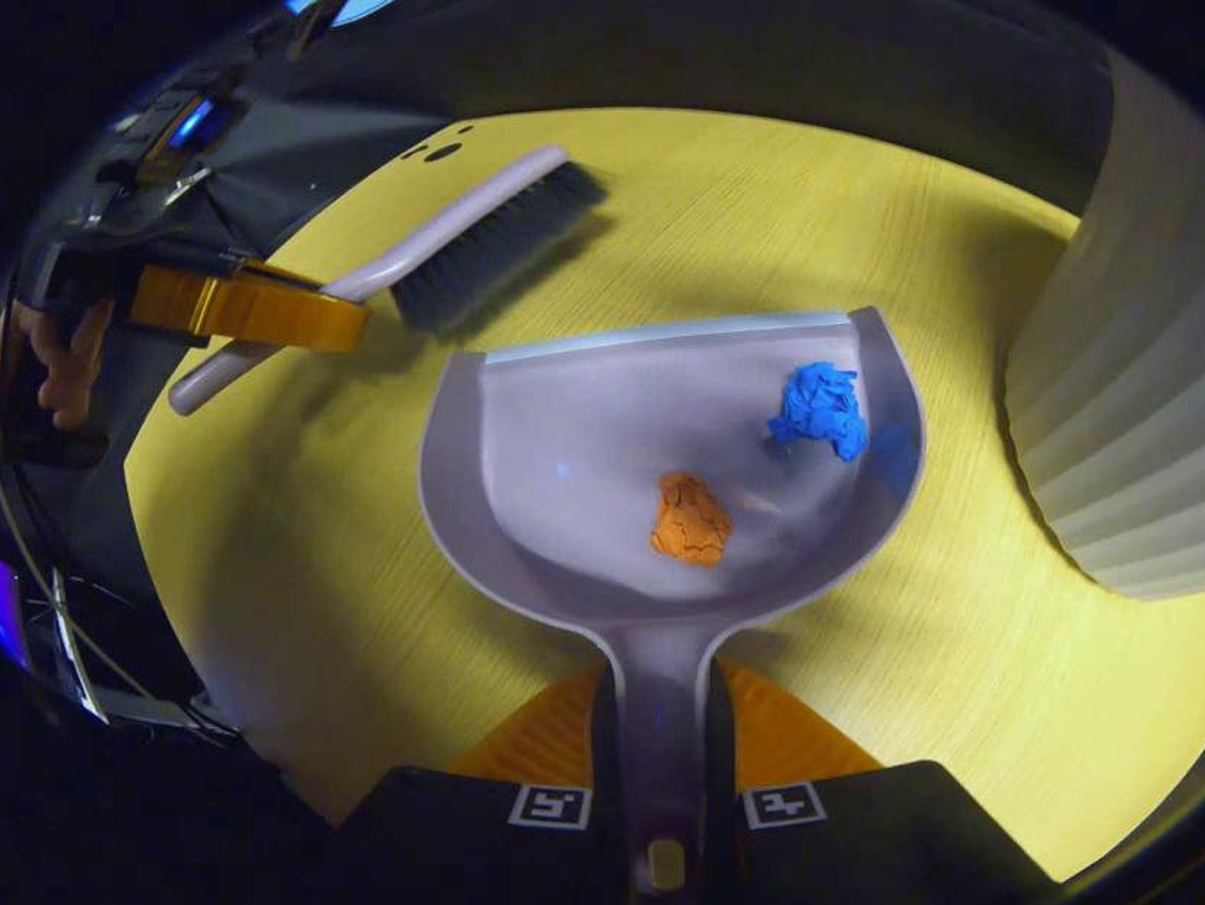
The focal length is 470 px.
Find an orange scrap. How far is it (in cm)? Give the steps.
Location: (692, 520)
Edges: (656, 513), (731, 527)
Apparent size = √((731 − 656)² + (527 − 513)²) = 76 px
Real size ≈ 2.8 cm
Distance = focal length × real size ÷ apparent size = 470 × 2.8 ÷ 76 = 17.3 cm
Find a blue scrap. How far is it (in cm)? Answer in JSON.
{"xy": [820, 407], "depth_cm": 17.1}
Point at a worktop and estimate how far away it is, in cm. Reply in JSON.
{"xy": [972, 660], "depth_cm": 13.7}
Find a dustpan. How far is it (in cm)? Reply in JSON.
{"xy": [591, 440], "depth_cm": 18.7}
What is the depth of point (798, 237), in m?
0.238
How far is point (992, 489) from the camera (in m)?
0.162
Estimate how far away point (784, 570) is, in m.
0.159
